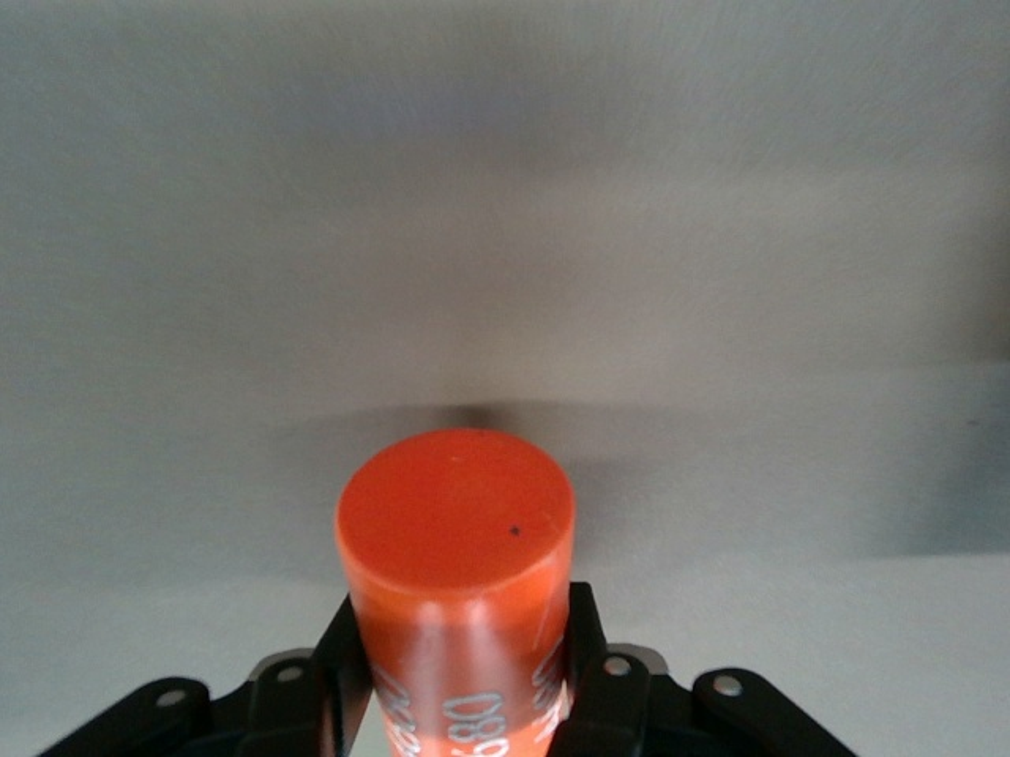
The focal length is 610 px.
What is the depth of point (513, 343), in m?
0.141
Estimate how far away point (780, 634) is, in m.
0.208
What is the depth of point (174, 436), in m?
0.152
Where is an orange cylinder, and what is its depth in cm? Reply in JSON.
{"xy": [458, 519], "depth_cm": 11.6}
